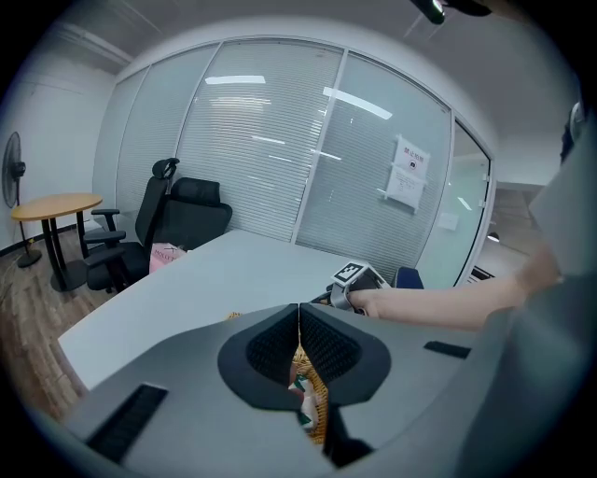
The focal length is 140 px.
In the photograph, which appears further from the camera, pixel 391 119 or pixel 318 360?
pixel 391 119

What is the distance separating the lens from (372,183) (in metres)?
0.863

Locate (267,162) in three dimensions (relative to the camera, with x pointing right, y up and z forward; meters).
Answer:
(-0.198, 0.479, 0.837)

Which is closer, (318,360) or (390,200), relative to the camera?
(318,360)

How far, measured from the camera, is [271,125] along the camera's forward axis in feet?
2.531

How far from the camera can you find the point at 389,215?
91.4cm

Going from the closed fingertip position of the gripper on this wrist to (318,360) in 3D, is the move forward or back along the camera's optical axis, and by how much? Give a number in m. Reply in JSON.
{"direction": "back", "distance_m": 0.032}

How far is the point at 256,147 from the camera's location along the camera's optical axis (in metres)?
0.809

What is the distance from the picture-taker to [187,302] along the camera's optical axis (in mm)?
294

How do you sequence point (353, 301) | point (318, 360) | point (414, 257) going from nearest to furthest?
point (318, 360), point (353, 301), point (414, 257)

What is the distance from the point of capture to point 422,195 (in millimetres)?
867

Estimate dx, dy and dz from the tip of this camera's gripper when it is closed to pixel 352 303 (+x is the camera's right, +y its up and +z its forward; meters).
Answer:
(0.087, -0.064, 0.114)

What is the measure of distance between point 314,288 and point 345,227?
21.83 inches

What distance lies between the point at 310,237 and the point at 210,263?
64.3cm

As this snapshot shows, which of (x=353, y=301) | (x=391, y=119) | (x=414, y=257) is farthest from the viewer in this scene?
(x=414, y=257)

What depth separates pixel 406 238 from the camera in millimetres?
956

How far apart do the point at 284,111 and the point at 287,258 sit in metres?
0.942

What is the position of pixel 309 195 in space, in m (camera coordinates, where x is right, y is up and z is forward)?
(0.074, 0.270, 0.892)

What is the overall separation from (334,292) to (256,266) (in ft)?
1.319

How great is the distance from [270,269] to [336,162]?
0.765 meters

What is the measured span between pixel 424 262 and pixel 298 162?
4.218ft

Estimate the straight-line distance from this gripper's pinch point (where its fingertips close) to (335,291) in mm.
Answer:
157

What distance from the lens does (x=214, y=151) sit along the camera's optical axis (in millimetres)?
811

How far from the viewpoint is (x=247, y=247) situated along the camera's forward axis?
71.3 cm

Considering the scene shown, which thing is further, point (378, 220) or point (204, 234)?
point (378, 220)

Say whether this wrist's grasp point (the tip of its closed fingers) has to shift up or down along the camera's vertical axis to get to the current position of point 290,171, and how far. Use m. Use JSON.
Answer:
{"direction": "up", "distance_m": 0.474}

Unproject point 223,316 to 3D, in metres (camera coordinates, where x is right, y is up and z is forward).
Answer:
(-0.188, -0.200, 0.303)
